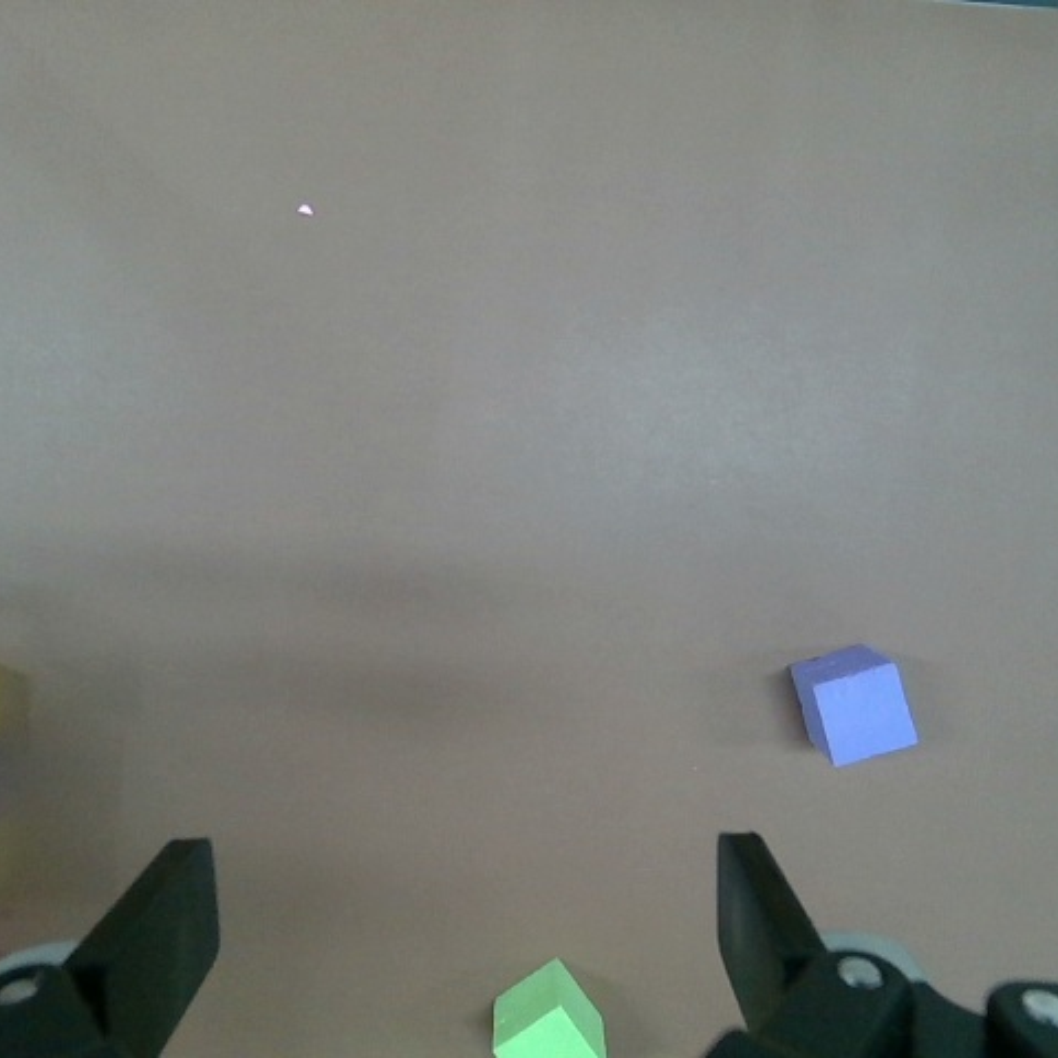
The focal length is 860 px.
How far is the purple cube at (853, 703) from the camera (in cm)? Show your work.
Physical size ≈ 7.9 cm
Edges: (838, 650), (870, 760)
Size in pixels = √((870 - 838)² + (760 - 650)²) = 115 px
Distance = focal length × physical size / size in pixels = 860 × 7.9 / 115 = 59.1 cm
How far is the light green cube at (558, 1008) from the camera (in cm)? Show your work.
Physical size ≈ 7.7 cm
Edges: (494, 1008), (596, 1008)
Size in pixels = 596 - 494 = 102 px
Distance = focal length × physical size / size in pixels = 860 × 7.7 / 102 = 64.9 cm
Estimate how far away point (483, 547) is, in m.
0.633
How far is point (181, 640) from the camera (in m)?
0.646
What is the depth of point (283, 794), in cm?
65.1
